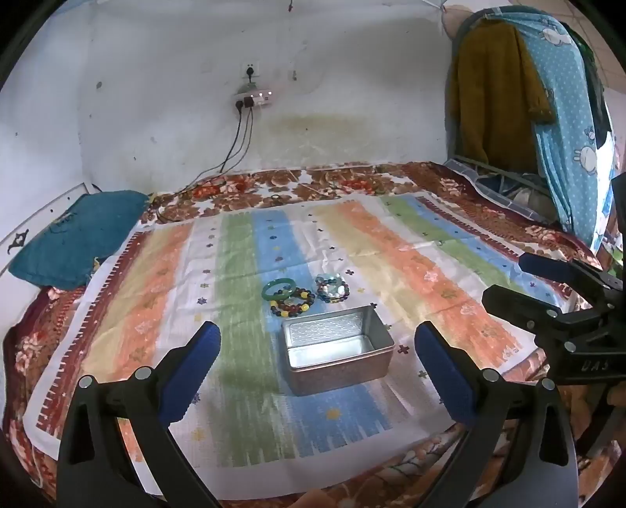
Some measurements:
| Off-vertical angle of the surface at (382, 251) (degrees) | 90 |
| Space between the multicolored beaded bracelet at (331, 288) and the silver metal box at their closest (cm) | 9 |
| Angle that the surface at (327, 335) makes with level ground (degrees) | 84 |
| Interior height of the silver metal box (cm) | 6 |
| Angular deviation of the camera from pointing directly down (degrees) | 59 |
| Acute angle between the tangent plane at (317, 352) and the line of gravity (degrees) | 89 |
